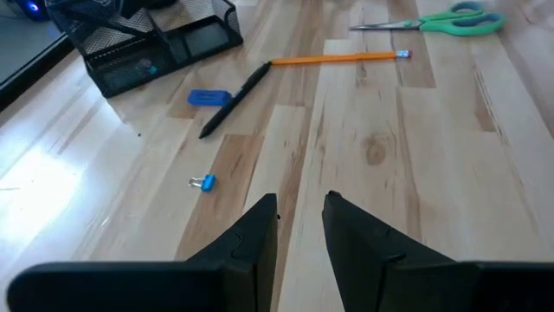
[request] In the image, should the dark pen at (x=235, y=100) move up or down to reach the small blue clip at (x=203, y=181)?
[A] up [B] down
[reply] B
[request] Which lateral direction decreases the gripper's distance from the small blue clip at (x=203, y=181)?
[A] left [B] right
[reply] A
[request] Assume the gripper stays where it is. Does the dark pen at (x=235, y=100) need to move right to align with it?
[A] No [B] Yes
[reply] B
